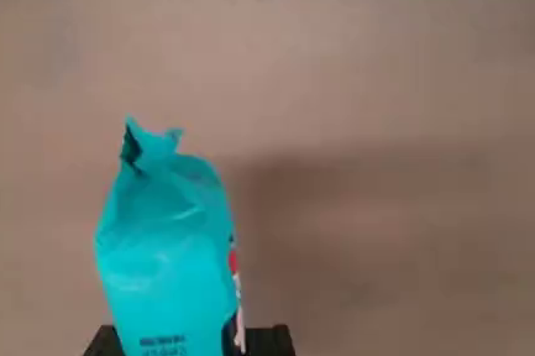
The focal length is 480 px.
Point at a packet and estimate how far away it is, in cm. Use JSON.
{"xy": [164, 237], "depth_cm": 10.2}
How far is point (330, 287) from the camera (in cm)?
28.4
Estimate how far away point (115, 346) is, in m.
0.124
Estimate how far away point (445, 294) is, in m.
0.279
